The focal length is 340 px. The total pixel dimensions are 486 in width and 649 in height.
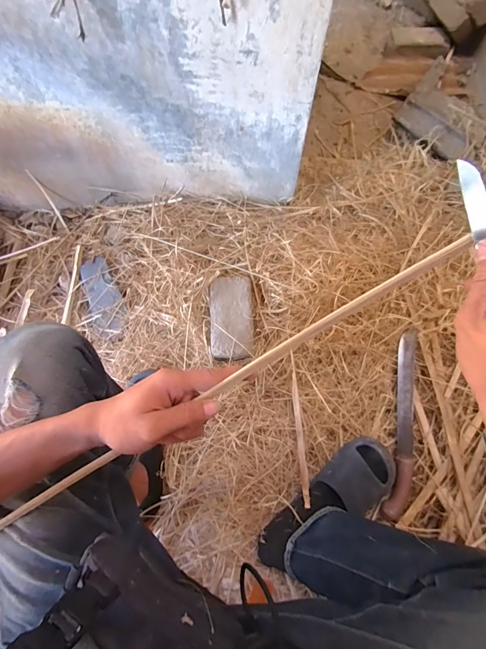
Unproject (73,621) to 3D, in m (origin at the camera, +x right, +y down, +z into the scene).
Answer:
(-0.138, 0.240, 0.278)

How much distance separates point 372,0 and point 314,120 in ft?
2.40

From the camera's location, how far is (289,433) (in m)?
0.79

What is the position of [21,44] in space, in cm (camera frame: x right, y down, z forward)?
(-42.3, -53.4, 63.0)

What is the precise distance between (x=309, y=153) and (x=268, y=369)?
769mm

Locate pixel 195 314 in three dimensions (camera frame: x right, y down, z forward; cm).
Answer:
(-12.6, -2.6, 89.3)

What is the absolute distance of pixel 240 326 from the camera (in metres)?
0.85

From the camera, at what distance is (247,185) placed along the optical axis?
968 millimetres

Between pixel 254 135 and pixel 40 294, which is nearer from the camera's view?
pixel 254 135

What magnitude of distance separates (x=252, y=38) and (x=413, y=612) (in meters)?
0.86

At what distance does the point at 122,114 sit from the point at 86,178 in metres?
0.28

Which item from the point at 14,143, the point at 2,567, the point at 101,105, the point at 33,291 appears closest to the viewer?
the point at 2,567

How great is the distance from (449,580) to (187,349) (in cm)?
64.1

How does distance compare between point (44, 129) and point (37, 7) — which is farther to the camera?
point (44, 129)

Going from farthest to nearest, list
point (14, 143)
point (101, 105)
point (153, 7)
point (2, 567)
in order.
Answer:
point (14, 143)
point (101, 105)
point (153, 7)
point (2, 567)

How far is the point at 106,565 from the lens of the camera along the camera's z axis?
0.34 m

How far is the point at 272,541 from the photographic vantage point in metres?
0.68

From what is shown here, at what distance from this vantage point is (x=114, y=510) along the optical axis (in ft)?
1.51

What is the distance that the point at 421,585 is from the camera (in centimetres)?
39.3

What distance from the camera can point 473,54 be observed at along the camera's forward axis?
1303 mm

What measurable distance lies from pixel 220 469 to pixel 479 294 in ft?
2.07

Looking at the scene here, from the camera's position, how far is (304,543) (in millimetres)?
611

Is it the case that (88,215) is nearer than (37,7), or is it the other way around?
(37,7)
